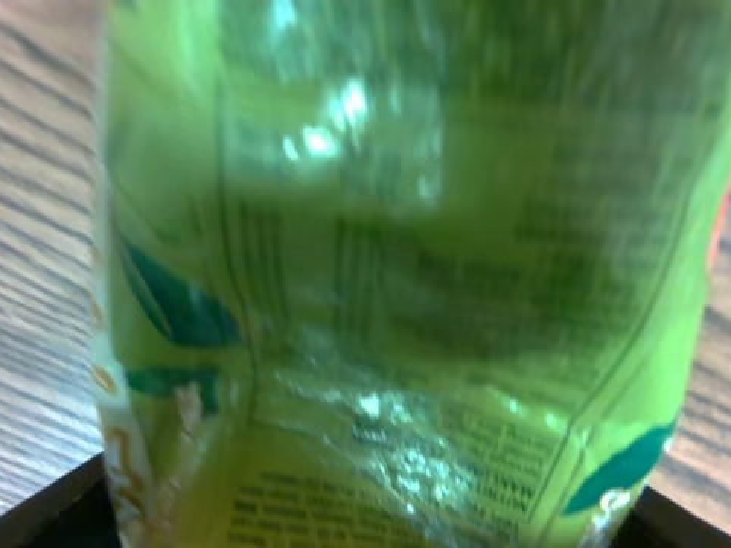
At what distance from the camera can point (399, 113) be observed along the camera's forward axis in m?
0.079

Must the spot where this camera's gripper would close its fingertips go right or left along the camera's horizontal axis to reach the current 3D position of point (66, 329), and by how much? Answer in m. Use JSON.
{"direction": "left", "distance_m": 0.055}

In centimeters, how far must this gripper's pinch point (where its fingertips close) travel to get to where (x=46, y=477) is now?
6.9

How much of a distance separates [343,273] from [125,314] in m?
0.041

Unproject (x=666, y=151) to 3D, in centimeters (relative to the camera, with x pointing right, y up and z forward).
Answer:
(5.0, 2.0, 8.3)

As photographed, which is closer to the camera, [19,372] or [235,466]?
[235,466]

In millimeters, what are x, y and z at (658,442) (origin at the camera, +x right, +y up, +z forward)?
(61, -35, 105)

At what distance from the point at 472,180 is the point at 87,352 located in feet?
0.262

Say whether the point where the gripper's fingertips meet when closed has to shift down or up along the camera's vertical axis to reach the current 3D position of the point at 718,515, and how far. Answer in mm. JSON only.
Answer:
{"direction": "down", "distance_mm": 20}

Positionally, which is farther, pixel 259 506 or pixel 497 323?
pixel 497 323

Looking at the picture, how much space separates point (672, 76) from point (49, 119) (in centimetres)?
10.2

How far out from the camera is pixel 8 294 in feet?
0.299

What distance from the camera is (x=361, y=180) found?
81mm

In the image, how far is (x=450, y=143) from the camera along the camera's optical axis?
8.0cm

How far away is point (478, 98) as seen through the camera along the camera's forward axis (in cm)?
7.9

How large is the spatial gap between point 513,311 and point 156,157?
0.067 m

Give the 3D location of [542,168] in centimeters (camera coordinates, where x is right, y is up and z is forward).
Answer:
(2.9, 1.7, 8.2)

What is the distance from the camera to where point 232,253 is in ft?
0.272

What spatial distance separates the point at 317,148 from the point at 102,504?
0.062 meters

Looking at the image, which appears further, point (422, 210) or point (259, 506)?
point (422, 210)

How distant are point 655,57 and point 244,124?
0.216 ft

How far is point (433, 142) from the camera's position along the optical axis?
0.080 metres

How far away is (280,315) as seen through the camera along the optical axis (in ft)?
0.269

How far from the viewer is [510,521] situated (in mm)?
63

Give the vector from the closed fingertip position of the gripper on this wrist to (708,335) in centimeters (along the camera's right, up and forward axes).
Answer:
(7.0, 2.3, 0.2)
